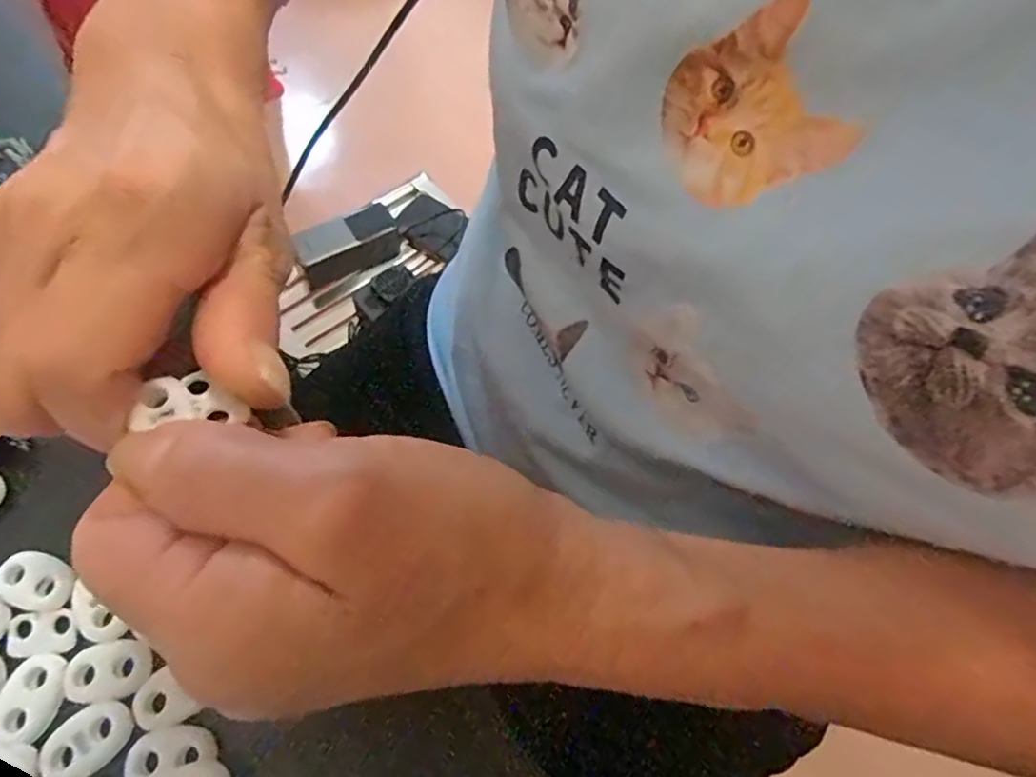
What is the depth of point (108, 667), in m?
0.16
